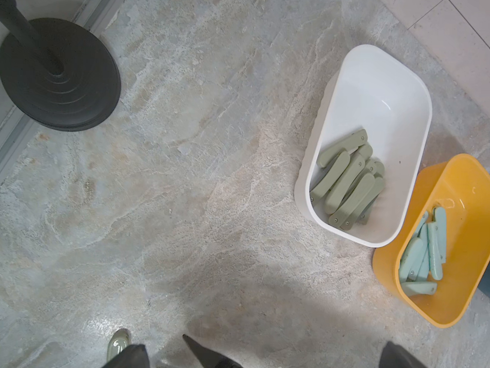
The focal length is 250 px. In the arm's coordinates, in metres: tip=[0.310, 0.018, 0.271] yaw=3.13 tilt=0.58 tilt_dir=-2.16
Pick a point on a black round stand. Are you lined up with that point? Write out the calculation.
Black round stand: pixel (69, 100)
Spot straight below the gripper: (202, 251)
Gap right in the picture ≈ -0.144 m
Gap up in the picture ≈ 0.165 m
Picture right, in the arm's axes = (cos(yaw), sin(yaw)) = (cos(3.13), sin(3.13)) = (-1.000, 0.012)
Picture up, in the arm's axes = (-sin(yaw), cos(yaw)) = (-0.012, -1.000)
Move = gap right · picture right + gap up · picture up = -0.144 · (-1.000, 0.012) + 0.165 · (-0.012, -1.000) = (0.142, -0.167) m
Goal = tip + move = (0.310, 0.018) + (0.142, -0.167) = (0.452, -0.149) m
Length of the move = √(0.142² + (-0.167)²) = 0.219 m
Lined up (within 0.02 m)? 0.219 ≥ 0.02, so no
